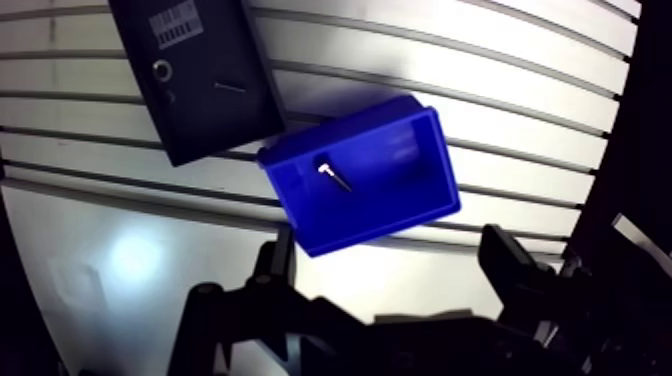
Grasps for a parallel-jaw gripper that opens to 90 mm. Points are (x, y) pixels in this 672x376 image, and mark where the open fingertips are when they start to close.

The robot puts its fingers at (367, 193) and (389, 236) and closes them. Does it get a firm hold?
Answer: Yes

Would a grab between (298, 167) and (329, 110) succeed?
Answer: No

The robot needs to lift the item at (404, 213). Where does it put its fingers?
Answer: [[378, 91], [385, 140]]

